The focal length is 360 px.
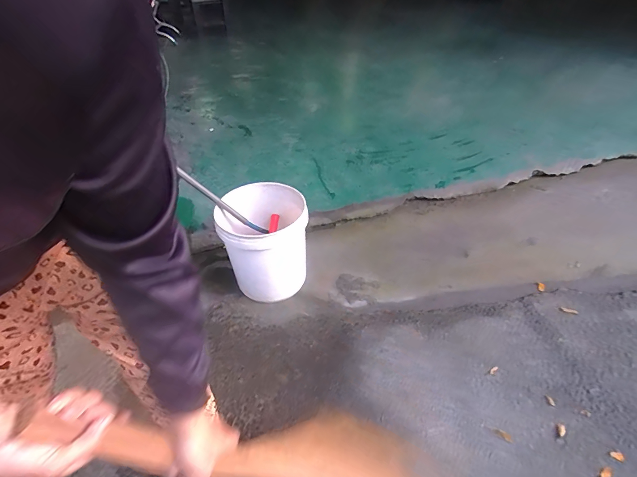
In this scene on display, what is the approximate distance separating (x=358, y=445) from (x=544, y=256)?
1.13 meters

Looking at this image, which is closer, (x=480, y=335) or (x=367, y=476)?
(x=367, y=476)

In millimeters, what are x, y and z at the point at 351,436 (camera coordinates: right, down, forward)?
(76, 462, 832)

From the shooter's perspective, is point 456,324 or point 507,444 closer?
point 507,444

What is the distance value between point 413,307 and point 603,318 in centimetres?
63.1

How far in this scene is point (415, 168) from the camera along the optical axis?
73.03 inches

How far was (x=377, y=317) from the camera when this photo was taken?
125.7cm

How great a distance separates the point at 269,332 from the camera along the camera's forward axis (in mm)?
1229

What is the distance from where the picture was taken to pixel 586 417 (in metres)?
0.98

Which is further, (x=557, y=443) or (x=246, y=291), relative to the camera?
(x=246, y=291)

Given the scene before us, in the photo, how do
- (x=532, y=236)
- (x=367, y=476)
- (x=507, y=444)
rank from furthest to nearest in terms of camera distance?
(x=532, y=236) → (x=507, y=444) → (x=367, y=476)

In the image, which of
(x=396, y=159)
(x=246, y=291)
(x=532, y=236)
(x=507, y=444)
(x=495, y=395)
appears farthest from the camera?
(x=396, y=159)

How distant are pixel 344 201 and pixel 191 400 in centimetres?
137.5

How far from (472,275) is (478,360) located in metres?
0.39

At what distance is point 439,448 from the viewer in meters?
0.94

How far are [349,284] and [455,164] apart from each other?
100.2cm

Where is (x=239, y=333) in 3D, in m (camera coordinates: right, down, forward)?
(-0.273, 0.328, 1.224)

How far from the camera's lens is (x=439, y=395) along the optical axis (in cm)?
103.3

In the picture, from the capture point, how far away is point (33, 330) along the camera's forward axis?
46.6cm

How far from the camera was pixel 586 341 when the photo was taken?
3.760 feet

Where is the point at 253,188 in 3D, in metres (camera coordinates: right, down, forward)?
(-0.238, -0.183, 1.310)

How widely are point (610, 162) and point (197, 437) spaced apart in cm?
238.6

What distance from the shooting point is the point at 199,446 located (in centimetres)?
42.2
